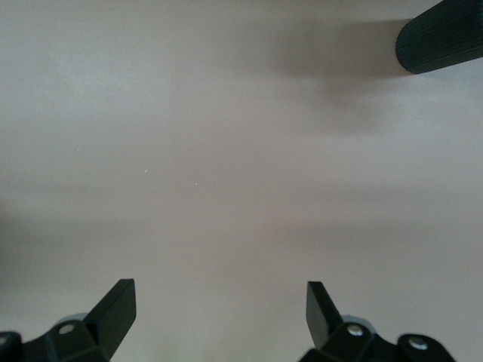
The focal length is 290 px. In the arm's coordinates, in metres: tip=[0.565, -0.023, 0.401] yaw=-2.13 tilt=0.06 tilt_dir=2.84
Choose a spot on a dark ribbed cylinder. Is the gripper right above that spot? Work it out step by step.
Dark ribbed cylinder: pixel (441, 38)
Going straight down, the gripper lands at: (232, 177)
Gap right in the image: about 0.290 m
Gap up in the image: about 0.211 m
Image right, in the arm's axes = (cos(yaw), sin(yaw)) = (cos(-2.13), sin(-2.13)) = (-0.531, -0.848)
Image up, in the arm's axes = (-sin(yaw), cos(yaw)) = (0.848, -0.531)
Move = gap right * image right + gap up * image up = 0.290 * (-0.531, -0.848) + 0.211 * (0.848, -0.531) = (0.025, -0.358) m
New position = tip + move = (0.565, -0.023) + (0.025, -0.358) = (0.590, -0.381) m
Length of the move = sqrt(0.025^2 + (-0.358)^2) = 0.359 m
Lined up (within 0.02 m)? 0.359 >= 0.02, so no
